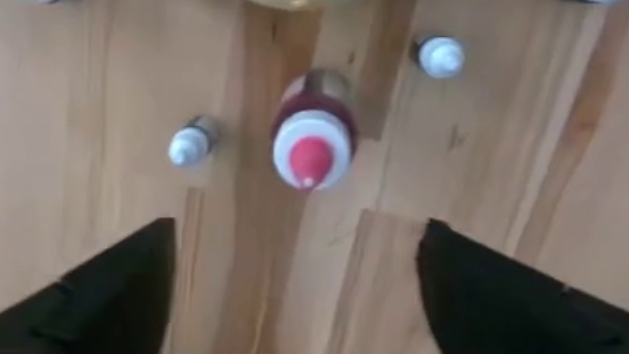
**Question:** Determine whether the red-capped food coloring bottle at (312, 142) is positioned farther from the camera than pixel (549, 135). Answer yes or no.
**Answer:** no

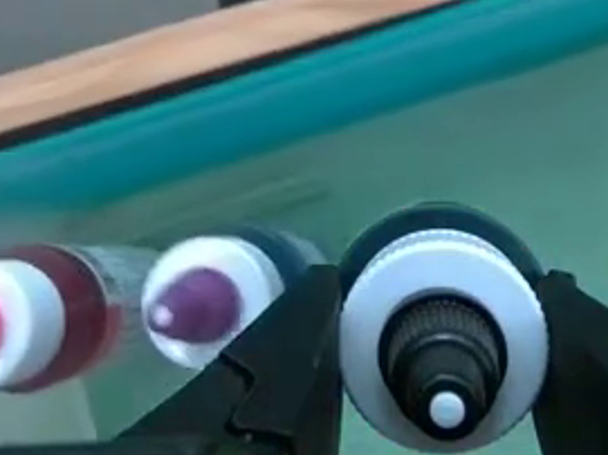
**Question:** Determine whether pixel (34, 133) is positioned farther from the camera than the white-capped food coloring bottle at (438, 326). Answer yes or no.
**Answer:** yes

